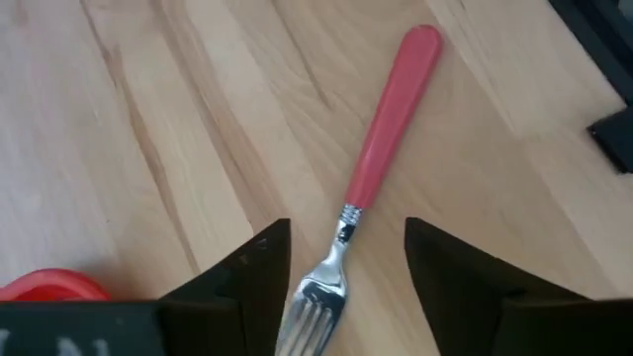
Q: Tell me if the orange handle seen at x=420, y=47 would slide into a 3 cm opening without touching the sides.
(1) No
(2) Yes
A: 2
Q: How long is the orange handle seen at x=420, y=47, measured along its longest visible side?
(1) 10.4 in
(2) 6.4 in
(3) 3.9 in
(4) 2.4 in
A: 3
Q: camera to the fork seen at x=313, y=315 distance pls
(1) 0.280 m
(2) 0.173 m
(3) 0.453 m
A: 2
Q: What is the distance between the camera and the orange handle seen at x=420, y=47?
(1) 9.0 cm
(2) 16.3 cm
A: 2
